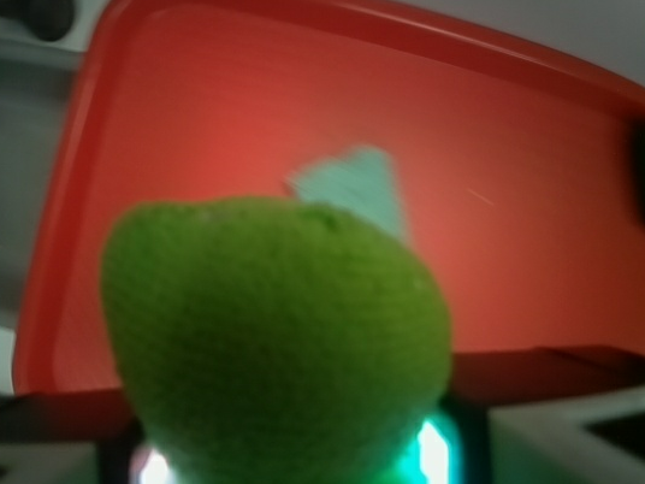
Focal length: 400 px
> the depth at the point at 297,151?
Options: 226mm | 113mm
226mm
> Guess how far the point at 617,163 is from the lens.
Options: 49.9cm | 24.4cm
24.4cm
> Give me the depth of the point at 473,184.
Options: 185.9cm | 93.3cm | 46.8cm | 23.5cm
23.5cm
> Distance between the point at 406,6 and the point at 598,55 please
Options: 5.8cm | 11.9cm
11.9cm
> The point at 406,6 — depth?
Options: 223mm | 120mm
223mm
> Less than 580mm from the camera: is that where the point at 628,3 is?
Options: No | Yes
Yes
